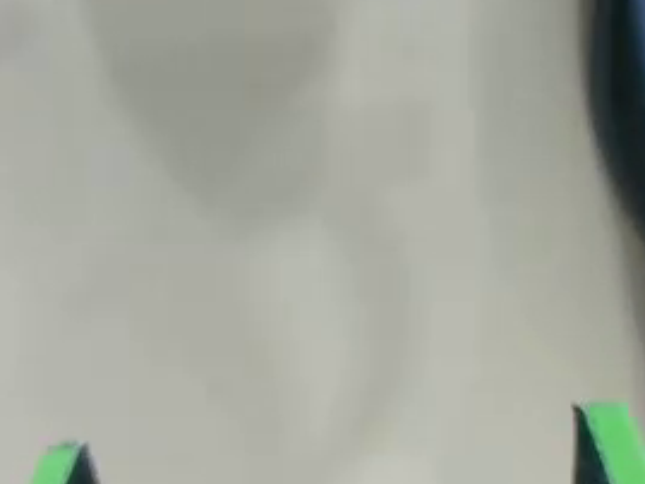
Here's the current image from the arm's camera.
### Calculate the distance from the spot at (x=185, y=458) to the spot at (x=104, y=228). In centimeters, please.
9.9

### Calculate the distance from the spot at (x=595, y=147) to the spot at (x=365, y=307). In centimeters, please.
10.2

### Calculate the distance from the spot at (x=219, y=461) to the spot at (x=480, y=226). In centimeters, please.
13.4

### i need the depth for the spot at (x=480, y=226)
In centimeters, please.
31.0

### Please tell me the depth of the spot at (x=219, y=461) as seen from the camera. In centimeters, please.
33.0

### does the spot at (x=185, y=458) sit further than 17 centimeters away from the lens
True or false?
true

